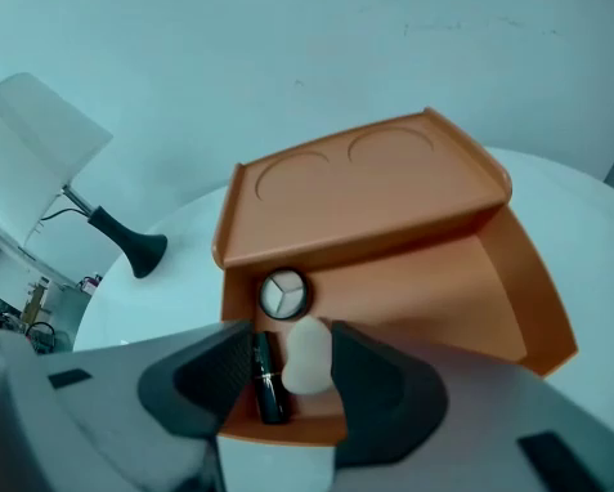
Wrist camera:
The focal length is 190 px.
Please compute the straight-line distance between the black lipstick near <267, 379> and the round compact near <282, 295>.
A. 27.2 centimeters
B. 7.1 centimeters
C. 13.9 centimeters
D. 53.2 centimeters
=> B.
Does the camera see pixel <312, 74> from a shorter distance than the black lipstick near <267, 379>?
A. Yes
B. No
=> B.
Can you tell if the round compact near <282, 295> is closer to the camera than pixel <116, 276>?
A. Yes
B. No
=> A.
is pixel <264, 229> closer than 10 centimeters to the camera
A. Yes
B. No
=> B.
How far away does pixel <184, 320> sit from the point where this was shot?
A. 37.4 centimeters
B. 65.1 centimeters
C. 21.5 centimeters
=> C.
